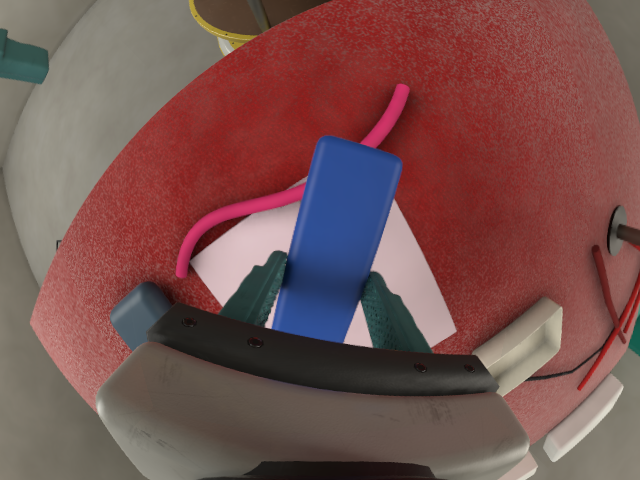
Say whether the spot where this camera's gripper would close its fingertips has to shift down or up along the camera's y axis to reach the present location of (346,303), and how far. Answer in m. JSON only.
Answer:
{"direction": "down", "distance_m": 0.019}

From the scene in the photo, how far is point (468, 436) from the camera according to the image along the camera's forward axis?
3.8 centimetres

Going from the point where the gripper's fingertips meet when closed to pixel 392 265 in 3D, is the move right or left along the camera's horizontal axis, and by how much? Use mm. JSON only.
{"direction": "right", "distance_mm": 85}

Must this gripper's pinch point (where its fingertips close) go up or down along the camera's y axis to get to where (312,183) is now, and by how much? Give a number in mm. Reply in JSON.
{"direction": "up", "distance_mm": 63}

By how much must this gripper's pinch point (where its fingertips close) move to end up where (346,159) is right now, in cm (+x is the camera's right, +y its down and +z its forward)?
(1.3, -7.8, -3.5)

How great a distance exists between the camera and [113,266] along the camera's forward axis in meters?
0.302

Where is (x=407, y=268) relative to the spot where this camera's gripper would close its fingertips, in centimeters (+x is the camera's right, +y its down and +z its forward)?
(10.5, 0.8, 10.7)

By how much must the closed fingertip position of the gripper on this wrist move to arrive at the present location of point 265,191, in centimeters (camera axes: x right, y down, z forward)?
(-6.6, -8.2, 9.0)

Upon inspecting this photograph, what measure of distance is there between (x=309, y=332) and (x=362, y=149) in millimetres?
137

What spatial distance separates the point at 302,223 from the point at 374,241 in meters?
0.049

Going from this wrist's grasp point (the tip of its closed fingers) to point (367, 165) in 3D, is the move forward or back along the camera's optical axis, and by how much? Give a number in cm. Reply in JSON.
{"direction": "back", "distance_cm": 3.4}

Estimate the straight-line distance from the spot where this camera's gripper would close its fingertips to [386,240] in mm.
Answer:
127

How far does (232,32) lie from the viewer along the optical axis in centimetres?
44.4

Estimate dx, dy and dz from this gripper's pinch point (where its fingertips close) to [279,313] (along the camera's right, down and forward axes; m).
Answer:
(-0.034, 0.028, -0.006)

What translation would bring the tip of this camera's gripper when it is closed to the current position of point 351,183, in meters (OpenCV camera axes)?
(0.016, -0.063, -0.031)

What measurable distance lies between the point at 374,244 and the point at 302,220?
0.051 meters

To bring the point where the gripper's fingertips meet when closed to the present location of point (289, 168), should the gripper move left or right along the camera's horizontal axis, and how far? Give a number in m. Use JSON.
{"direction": "left", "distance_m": 0.038}

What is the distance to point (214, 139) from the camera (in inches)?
10.18

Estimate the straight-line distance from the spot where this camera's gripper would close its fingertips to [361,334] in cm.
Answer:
17.4

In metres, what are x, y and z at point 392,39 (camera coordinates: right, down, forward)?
(0.089, -0.246, 0.224)
